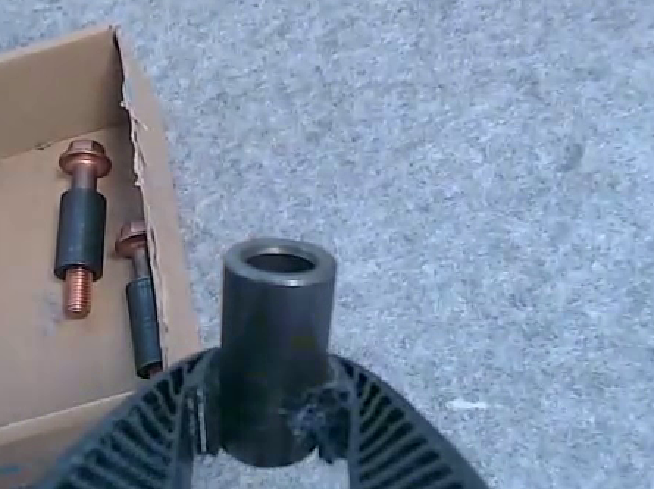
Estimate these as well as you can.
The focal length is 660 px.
Query: How far does point (487, 467) lie from the point of view of this shot, in centimeters?
Result: 21.2 centimetres
Query: I'd like the distance from the camera to point (193, 184). Answer in centimeters.
Result: 27.8 centimetres
Query: Checking: how far is point (106, 297) from my camera right now, in centimeters?
Result: 25.8 centimetres
Query: Is point (266, 331) less than 5 centimetres out from the lens?
Result: No
Query: What distance separates point (531, 128) from the camera, in centimeters?
Result: 26.4 centimetres
Query: What is the distance between the camera and point (515, 187), in centimeters?
Result: 25.4 centimetres
Query: How far is point (55, 251) from where the picture was taken, in centimeters?
Result: 27.1 centimetres
Query: how far is point (266, 331) from point (106, 297) in real life
Answer in centimeters.
Result: 17.9 centimetres
